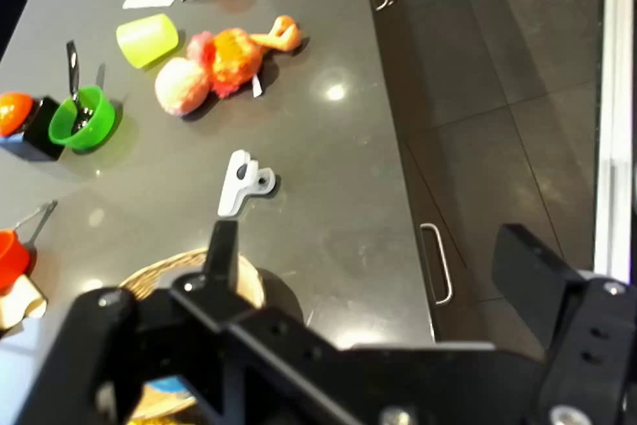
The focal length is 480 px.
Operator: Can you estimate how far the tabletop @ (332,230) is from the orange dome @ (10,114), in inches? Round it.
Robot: approximately 23 in
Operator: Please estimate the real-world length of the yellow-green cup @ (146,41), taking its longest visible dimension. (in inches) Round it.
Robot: approximately 4 in
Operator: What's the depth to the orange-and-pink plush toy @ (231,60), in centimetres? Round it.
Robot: approximately 65 cm
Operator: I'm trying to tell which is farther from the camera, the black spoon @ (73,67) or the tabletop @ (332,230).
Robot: the black spoon
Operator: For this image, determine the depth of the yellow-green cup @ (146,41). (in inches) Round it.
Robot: approximately 32 in
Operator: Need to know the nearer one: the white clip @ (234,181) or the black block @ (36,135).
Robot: the white clip
